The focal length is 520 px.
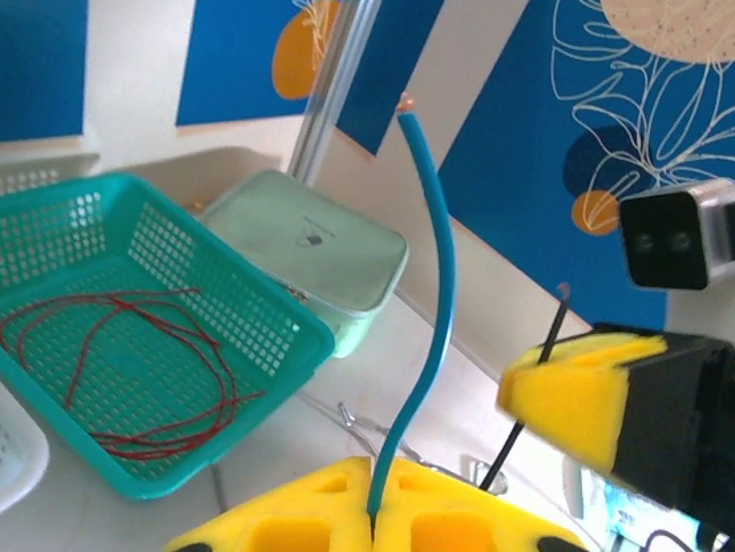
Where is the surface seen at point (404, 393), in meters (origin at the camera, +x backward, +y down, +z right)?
(-0.680, 0.153, 0.049)

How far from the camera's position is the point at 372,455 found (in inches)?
23.20

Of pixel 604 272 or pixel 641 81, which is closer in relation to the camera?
pixel 641 81

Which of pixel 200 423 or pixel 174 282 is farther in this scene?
pixel 174 282

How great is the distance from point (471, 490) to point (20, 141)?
2.150 ft

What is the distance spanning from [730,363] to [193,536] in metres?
0.200

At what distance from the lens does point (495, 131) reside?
0.744m

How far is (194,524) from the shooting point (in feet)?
1.516

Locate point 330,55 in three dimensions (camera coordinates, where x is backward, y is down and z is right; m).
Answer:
(-0.837, -0.350, -0.059)

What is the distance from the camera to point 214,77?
27.82 inches

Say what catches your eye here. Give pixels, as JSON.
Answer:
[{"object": "blue-grey cable", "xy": [445, 278]}]

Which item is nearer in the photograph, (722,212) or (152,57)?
(722,212)

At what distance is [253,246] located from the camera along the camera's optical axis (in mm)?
649

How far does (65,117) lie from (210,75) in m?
0.194

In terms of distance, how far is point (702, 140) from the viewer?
0.598 meters

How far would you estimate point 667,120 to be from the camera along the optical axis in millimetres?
614

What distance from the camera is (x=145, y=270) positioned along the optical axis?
65.1cm

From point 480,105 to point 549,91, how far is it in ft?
0.323
